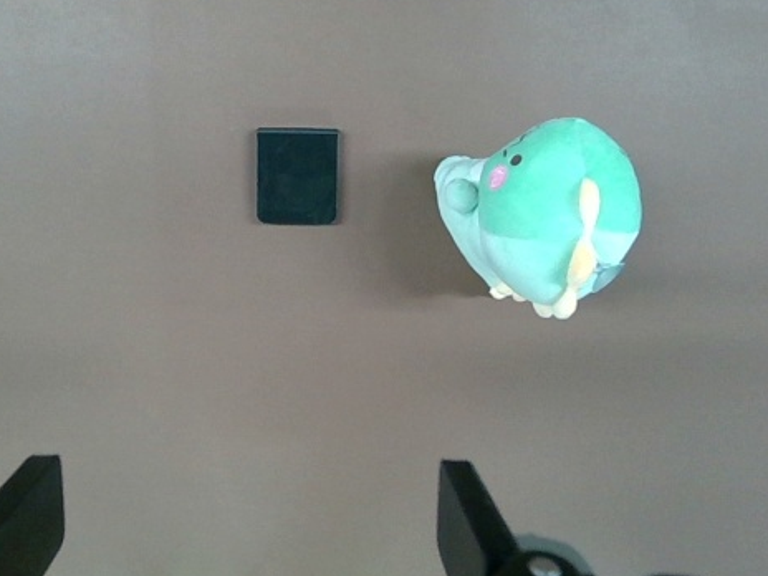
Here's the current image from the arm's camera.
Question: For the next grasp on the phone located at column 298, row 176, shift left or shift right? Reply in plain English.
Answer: To grasp the phone located at column 298, row 176, the jaws have to slide right.

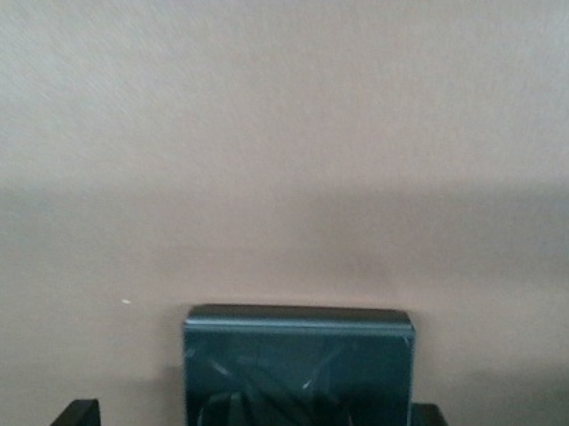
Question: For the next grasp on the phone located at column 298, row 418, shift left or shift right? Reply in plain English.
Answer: To grasp the phone located at column 298, row 418, the jaws have to slide right.

